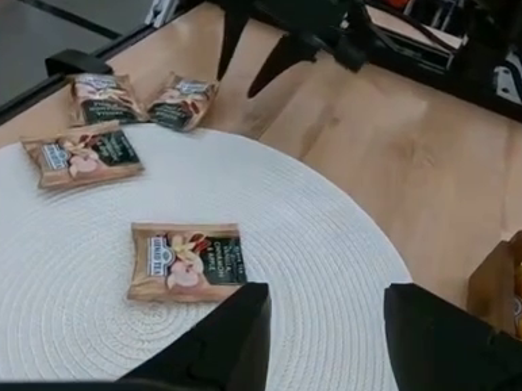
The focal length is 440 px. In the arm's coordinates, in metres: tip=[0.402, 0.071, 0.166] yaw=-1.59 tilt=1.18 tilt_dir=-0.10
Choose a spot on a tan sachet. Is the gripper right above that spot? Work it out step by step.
Tan sachet: pixel (191, 269)
Spot straight below the gripper: below the image
Error right in the image ≈ -0.047 m
Error up in the image ≈ 0.118 m
Image right, in the arm's axes = (cos(yaw), sin(yaw)) = (cos(-1.59), sin(-1.59)) = (-0.019, -1.000)
Image up, in the arm's axes = (-sin(yaw), cos(yaw)) = (1.000, -0.019)
Move = error right × image right + error up × image up = -0.047 × (-0.019, -1.000) + 0.118 × (1.000, -0.019) = (0.119, 0.045) m
Target = tip + move = (0.402, 0.071) + (0.119, 0.045) = (0.521, 0.116) m
Distance to move = √(0.119² + 0.045²) = 0.127 m
Lined up (within 0.02 m)? 0.127 ≥ 0.02, so no
